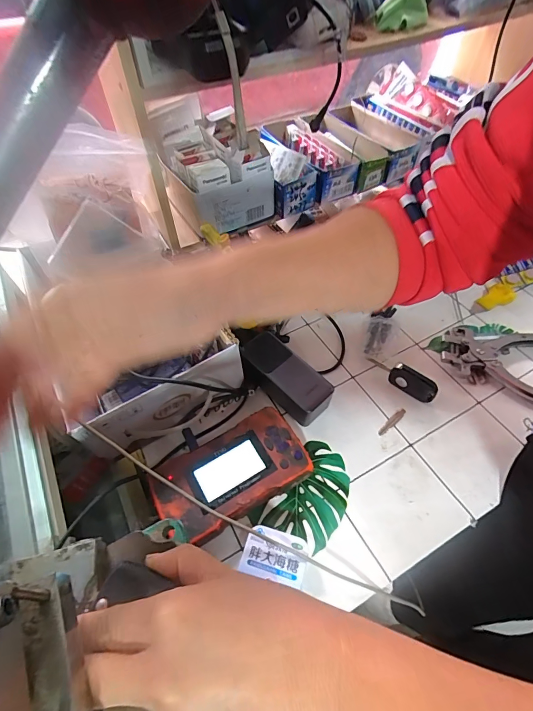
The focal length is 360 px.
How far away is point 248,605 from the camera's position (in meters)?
0.166

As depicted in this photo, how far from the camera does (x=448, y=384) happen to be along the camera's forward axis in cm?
49.7

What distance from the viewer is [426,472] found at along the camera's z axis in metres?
0.435

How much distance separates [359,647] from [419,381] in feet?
1.200

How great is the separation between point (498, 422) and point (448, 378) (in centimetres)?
8.0

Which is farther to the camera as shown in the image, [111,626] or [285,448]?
[285,448]

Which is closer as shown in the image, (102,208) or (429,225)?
(429,225)

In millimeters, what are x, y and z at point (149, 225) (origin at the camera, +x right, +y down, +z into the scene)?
(-162, -180, 505)

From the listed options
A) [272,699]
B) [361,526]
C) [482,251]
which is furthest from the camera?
[361,526]

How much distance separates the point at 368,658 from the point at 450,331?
497mm

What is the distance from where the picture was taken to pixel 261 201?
0.528 metres

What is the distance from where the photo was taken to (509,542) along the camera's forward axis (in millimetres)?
400

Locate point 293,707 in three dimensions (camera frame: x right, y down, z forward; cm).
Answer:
(1.1, 14.0, 14.5)

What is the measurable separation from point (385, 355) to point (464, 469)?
0.176m

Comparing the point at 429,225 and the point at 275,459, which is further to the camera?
the point at 275,459

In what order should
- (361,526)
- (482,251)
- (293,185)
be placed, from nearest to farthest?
(482,251) < (361,526) < (293,185)

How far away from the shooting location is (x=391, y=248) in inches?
10.33

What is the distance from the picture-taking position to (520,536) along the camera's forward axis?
401 mm

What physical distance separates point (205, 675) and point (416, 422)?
397 mm

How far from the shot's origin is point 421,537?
1.298 feet

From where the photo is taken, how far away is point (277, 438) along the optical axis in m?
0.432

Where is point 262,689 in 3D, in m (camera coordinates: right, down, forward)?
(-0.002, 0.133, 0.146)

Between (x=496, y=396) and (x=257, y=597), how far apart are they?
45.0 cm
